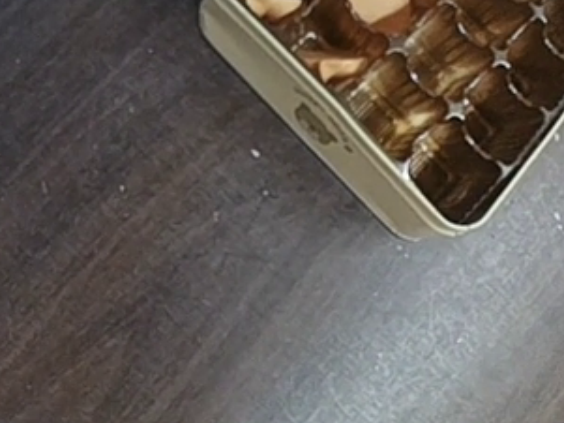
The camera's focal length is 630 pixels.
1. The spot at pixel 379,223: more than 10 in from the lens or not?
Yes
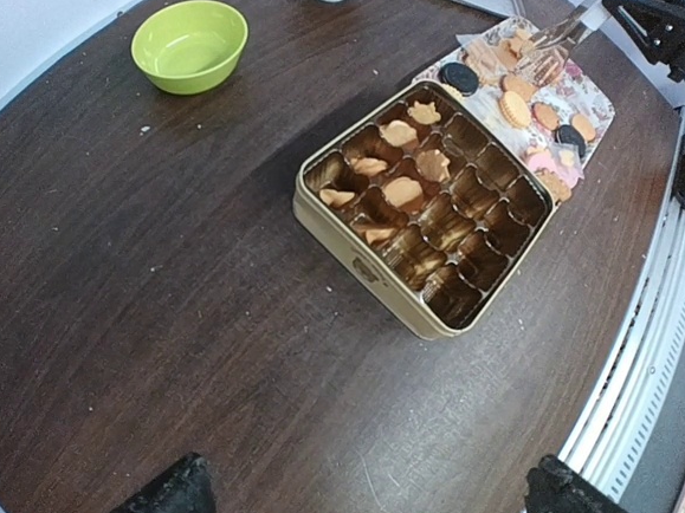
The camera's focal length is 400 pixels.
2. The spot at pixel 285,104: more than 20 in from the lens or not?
No
